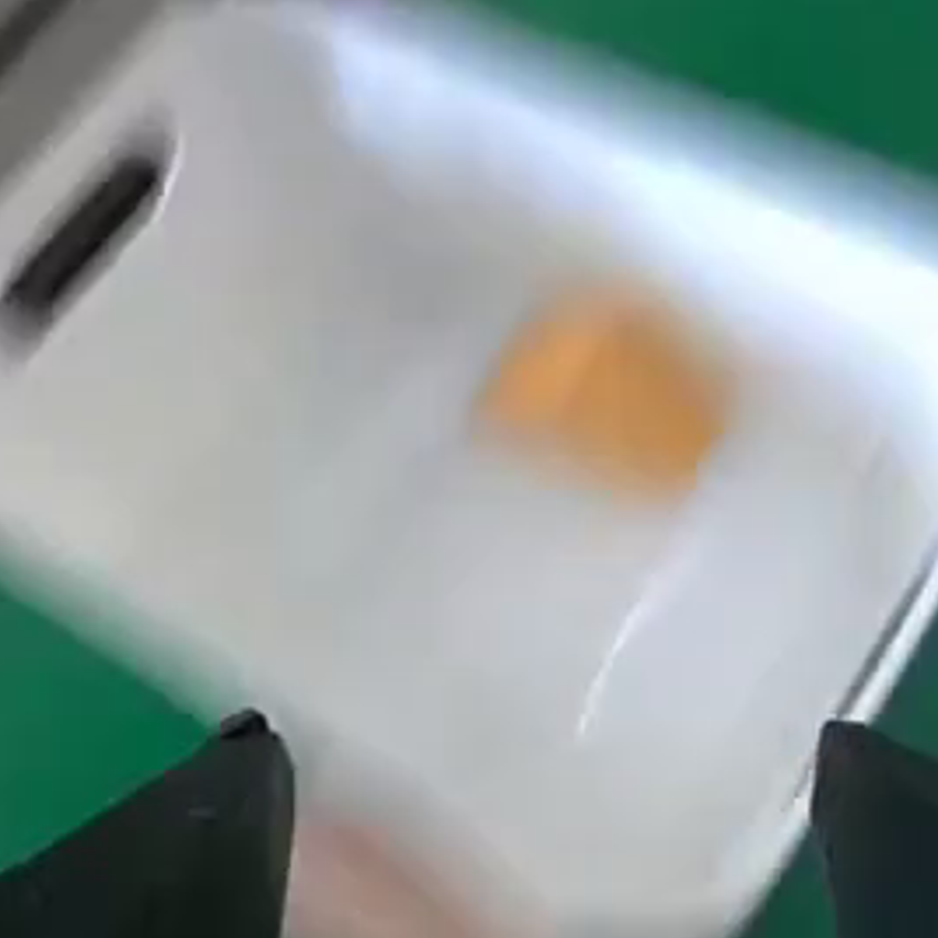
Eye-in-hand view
How broad is the orange block? Measure in centimetres.
Just about 5.2 centimetres.
